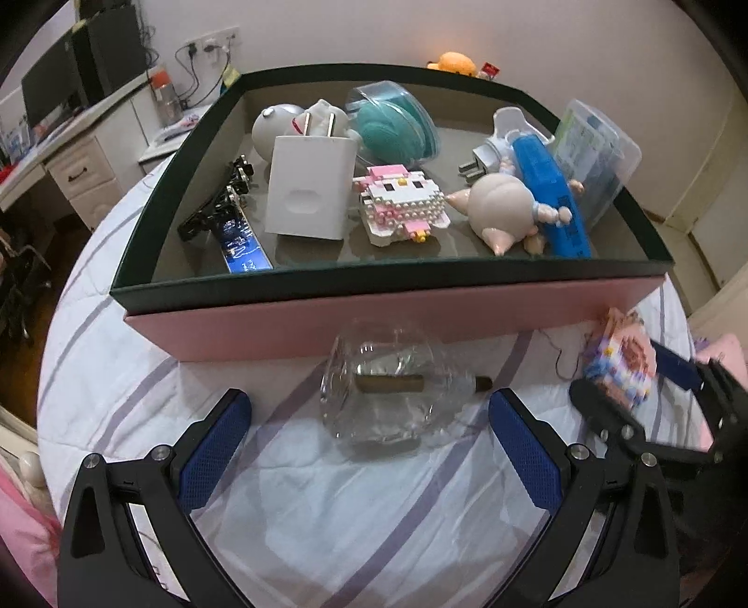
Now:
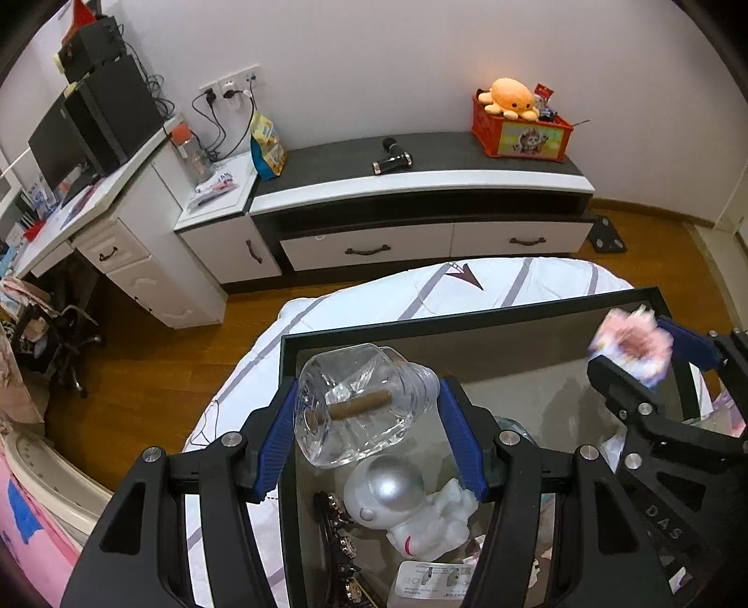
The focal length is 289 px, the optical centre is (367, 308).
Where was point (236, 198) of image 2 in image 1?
hidden
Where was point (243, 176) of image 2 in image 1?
hidden
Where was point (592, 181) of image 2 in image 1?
hidden
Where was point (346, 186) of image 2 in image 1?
hidden
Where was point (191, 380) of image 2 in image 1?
hidden
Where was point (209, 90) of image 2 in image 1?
[192, 44]
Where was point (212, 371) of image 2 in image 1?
hidden
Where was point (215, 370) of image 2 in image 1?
hidden
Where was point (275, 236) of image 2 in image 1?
hidden
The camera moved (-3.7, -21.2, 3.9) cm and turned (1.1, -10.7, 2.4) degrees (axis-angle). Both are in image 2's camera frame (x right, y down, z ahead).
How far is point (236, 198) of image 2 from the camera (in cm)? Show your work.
Match in image 1: hidden, so can't triangulate
Depth ~ 79.5 cm
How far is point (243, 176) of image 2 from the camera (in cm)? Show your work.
Match in image 1: hidden, so can't triangulate
Depth ~ 85.3 cm
